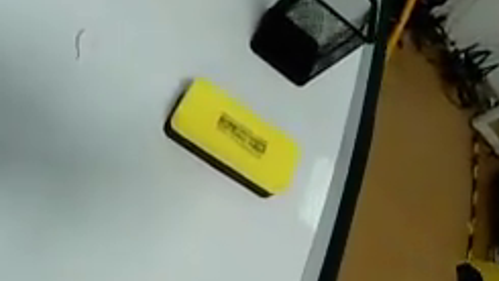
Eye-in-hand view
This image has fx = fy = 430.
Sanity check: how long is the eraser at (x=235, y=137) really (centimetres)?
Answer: 11.4 centimetres
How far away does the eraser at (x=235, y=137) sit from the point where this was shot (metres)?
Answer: 0.335 metres
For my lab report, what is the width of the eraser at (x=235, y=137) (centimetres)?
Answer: 5.4 centimetres
